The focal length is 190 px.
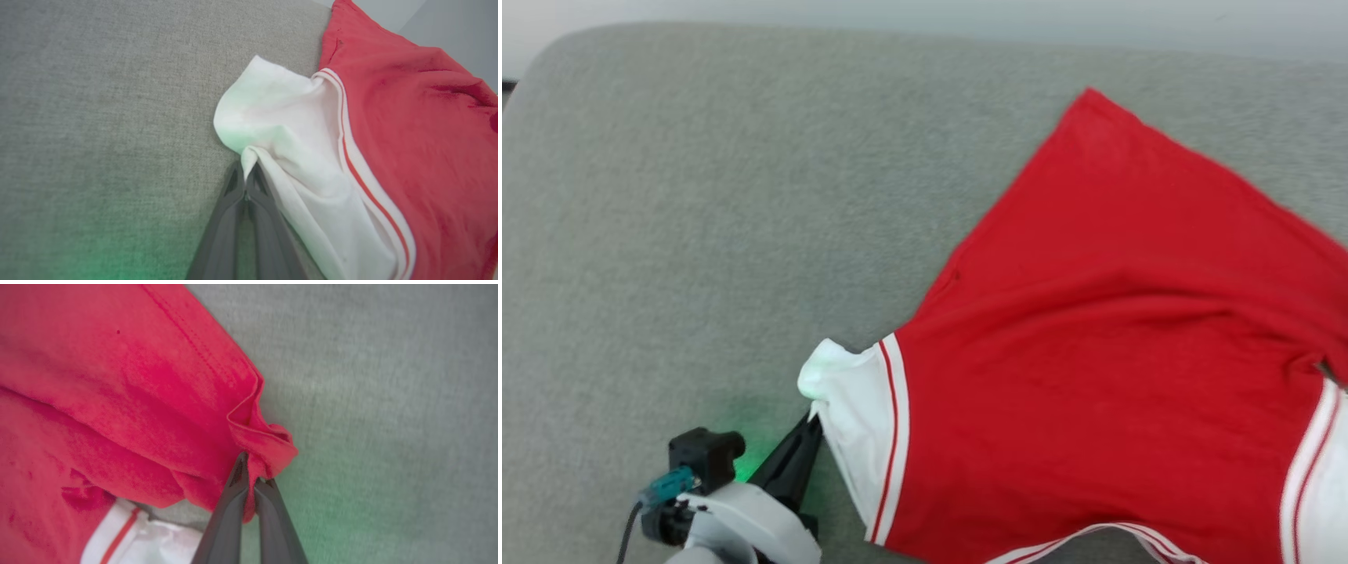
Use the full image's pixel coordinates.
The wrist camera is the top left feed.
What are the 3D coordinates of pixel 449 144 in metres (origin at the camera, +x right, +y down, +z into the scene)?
(0.178, 0.009, 0.160)

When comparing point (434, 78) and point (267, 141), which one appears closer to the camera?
point (267, 141)

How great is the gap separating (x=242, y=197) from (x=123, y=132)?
0.208 ft

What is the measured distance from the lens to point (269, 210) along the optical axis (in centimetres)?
6.8

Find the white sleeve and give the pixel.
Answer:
[280, 128]

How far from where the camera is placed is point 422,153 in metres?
0.148

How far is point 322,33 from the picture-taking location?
18.7cm

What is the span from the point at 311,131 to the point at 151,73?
10.0cm

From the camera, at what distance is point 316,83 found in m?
0.128

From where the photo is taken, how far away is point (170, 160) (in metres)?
0.090

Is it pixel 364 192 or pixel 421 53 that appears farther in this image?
pixel 421 53

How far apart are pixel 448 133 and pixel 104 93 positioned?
268 mm

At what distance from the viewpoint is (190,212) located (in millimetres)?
83

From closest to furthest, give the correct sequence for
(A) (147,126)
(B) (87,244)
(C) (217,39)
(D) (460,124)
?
(B) (87,244) → (A) (147,126) → (C) (217,39) → (D) (460,124)

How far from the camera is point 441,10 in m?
0.585

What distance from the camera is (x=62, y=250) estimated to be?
0.217ft

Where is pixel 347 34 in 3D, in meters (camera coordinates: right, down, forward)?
(0.097, -0.097, 0.182)

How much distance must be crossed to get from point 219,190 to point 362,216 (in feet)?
0.258
